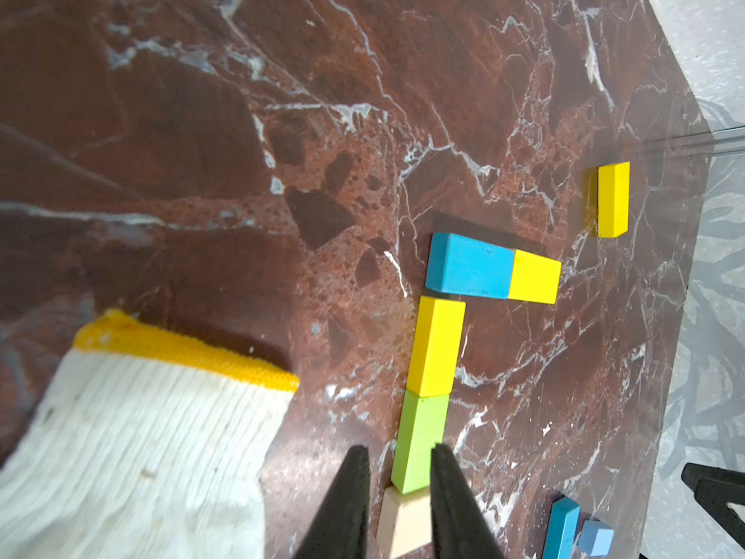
[INFO] grip width for the yellow block located at (x=438, y=328) (cm): 2.7
[INFO] length of the yellow block located at (x=438, y=328) (cm): 5.0
[INFO] grip width for the blue block located at (x=470, y=267) (cm): 2.9
